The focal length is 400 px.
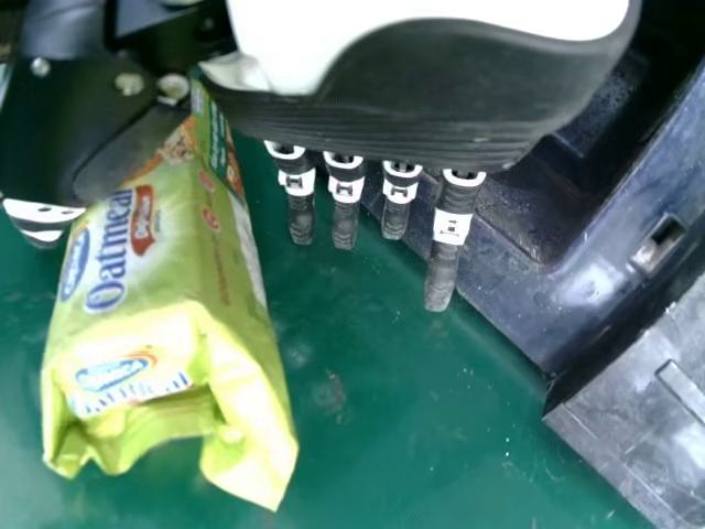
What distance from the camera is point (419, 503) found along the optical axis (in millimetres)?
119

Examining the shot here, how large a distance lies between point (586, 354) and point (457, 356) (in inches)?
2.47

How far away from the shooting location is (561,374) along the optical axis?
180mm

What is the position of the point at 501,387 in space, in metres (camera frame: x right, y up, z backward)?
(0.065, -0.072, -0.181)

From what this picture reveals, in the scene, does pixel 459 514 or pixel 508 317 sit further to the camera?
pixel 508 317

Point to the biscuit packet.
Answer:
(164, 299)

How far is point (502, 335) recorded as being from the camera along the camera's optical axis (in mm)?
201

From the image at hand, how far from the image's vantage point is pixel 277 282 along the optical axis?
0.566 feet

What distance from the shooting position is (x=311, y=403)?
0.439ft

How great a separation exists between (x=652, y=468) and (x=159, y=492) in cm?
18.7

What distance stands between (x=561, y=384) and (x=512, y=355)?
32mm

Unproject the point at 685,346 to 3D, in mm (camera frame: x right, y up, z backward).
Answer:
(116, -39, -114)

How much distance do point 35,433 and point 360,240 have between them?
0.575 feet

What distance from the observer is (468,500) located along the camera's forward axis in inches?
5.00

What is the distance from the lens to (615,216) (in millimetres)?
151

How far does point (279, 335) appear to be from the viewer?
15.1 cm

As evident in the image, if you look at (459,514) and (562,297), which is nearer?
(459,514)
